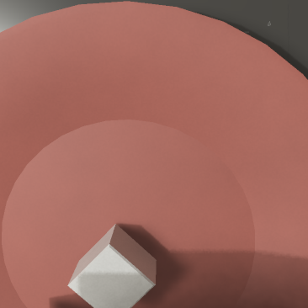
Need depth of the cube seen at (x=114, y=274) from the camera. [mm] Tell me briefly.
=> Roughly 154 millimetres from the viewpoint.
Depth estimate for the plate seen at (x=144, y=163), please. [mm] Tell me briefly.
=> Close to 171 millimetres.
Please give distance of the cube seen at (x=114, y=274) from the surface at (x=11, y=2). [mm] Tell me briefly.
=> The distance is about 112 millimetres.
